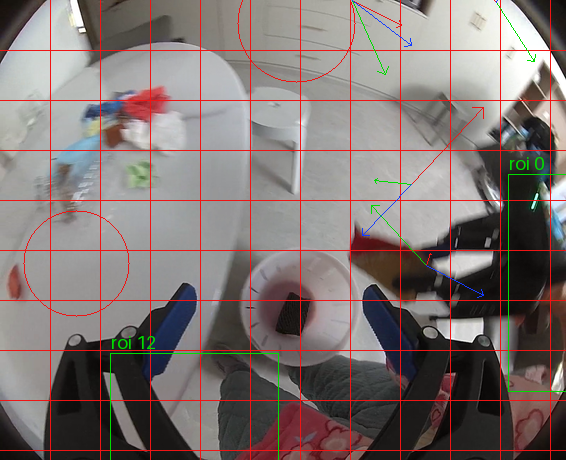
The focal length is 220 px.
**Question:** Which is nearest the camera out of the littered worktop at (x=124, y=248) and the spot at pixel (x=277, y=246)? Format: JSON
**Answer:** {"estimate": "littered worktop at (x=124, y=248)"}

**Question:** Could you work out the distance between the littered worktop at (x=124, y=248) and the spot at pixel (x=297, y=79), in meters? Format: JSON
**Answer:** {"estimate_m": 1.88}

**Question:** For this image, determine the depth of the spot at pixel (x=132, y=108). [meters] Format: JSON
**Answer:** {"estimate_m": 0.24}

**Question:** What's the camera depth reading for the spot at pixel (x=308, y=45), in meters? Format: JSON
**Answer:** {"estimate_m": 1.30}

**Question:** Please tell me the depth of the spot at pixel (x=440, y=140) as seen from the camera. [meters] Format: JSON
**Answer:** {"estimate_m": 1.45}

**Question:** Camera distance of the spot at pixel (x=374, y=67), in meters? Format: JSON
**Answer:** {"estimate_m": 1.32}

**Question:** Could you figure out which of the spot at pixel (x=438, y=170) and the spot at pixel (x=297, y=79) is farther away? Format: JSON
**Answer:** {"estimate": "spot at pixel (x=297, y=79)"}

